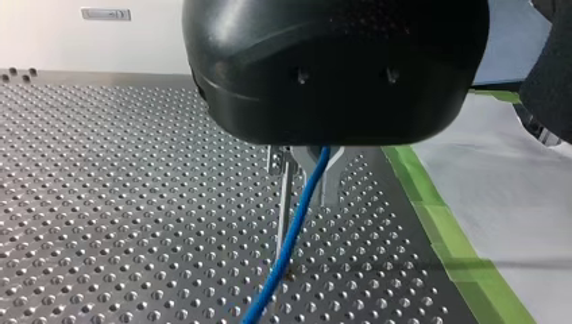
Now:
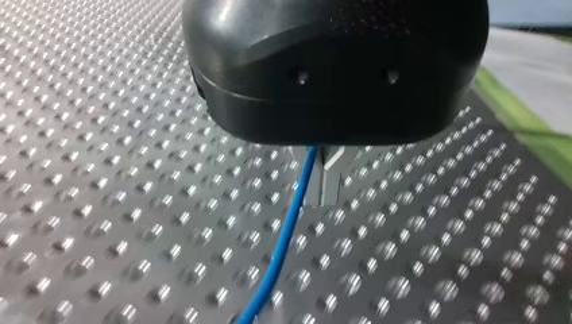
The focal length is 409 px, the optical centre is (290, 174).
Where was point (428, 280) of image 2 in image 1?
out of view
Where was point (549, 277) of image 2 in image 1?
out of view
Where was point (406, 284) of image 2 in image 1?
out of view
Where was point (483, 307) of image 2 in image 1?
out of view
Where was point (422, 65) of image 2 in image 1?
on the gripper
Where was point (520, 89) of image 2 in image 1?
[455, 196]
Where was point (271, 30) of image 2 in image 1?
moved
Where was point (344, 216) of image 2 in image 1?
out of view
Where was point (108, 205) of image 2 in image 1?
out of view
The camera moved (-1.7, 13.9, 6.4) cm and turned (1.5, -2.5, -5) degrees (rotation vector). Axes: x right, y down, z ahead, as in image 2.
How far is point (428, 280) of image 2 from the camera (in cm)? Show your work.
Same point in image 1: out of view, so can't triangulate
Depth ≈ 16.7 cm
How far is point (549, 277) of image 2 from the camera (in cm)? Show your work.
Same point in image 1: out of view, so can't triangulate
Depth ≈ 17.9 cm
